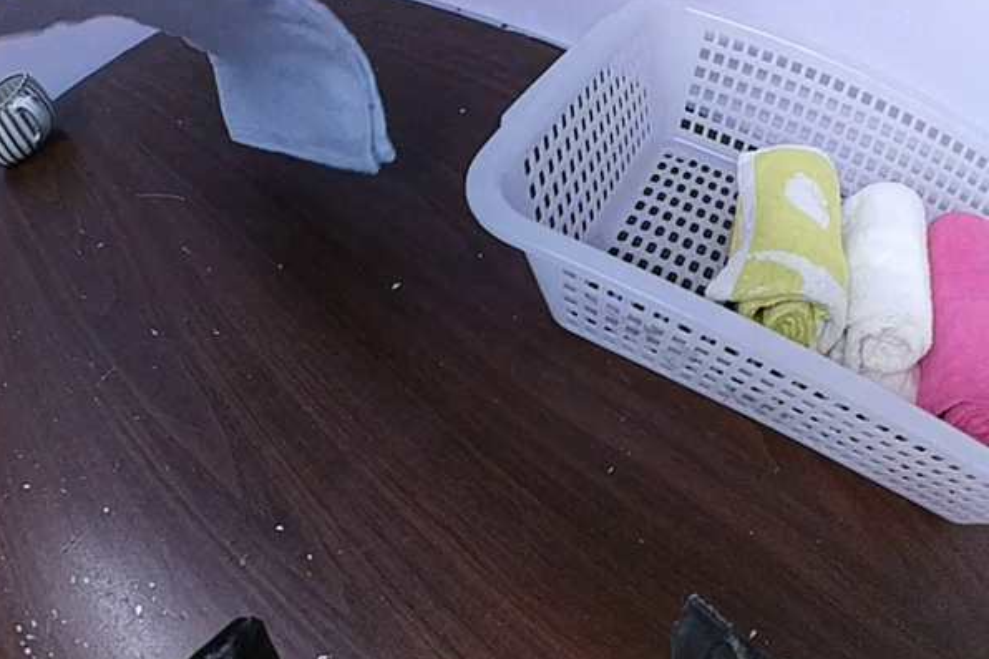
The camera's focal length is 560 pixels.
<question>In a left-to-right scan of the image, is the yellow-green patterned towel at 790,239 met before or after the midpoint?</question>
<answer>After.</answer>
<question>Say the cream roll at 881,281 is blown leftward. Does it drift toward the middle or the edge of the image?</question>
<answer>The middle.</answer>
